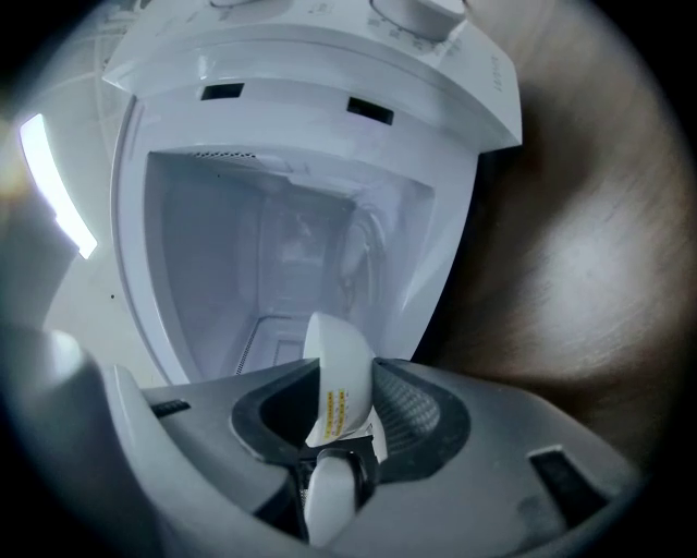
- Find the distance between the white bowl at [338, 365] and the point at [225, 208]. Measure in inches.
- Approximately 8 inches.
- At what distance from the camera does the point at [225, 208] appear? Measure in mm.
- It's about 155 millimeters away.
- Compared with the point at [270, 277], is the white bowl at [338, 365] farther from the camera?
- no
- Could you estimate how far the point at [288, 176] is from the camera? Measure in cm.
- It's roughly 12 centimeters from the lens.
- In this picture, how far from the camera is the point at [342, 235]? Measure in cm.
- Around 30 centimeters.
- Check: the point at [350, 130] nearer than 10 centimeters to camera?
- yes
